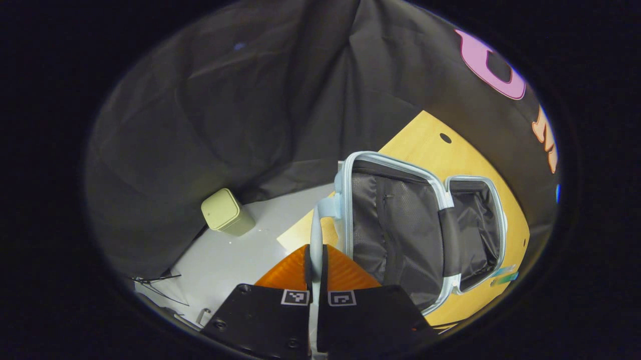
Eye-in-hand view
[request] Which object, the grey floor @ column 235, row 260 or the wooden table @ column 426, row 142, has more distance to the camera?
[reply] the grey floor
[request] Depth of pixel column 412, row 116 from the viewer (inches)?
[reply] 23.3 inches
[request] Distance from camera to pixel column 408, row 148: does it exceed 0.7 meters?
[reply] no
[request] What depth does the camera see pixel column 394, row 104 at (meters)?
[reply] 0.601 meters
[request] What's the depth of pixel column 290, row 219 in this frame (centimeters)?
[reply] 96.5 centimeters
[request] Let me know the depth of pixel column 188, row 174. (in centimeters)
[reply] 42.7 centimeters
